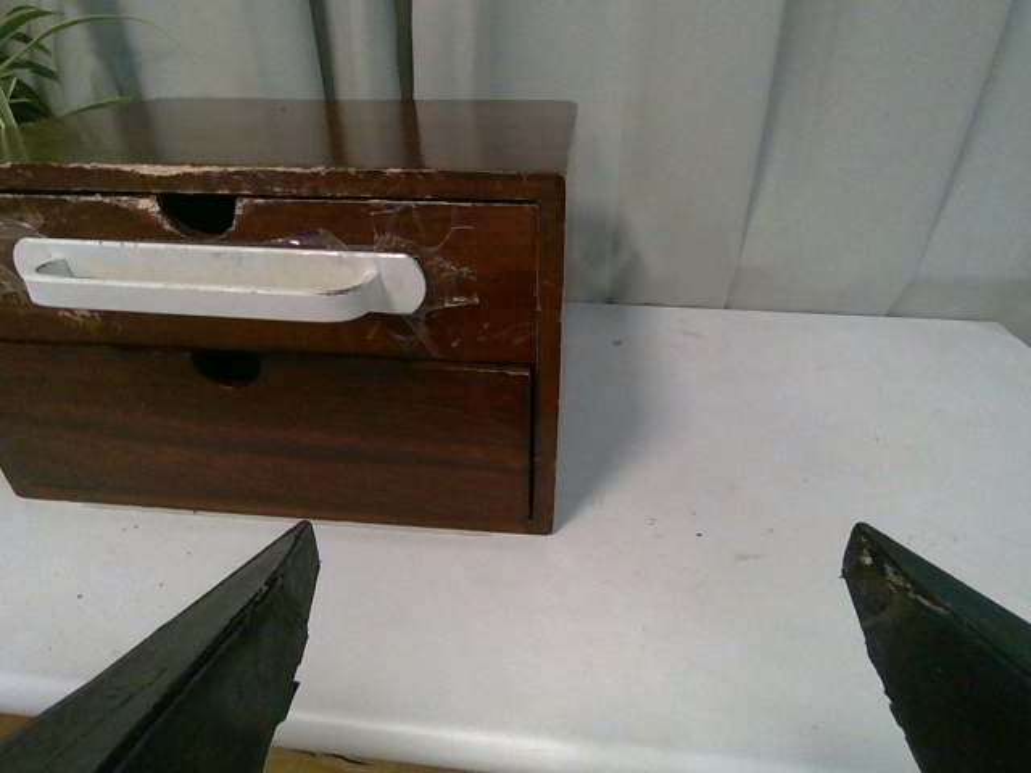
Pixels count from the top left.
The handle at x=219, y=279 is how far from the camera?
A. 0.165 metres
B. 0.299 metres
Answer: B. 0.299 metres
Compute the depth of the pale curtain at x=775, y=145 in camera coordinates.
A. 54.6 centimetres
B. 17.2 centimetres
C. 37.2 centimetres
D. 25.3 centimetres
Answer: A. 54.6 centimetres
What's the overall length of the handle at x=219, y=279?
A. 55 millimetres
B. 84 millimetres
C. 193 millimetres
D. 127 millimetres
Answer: C. 193 millimetres
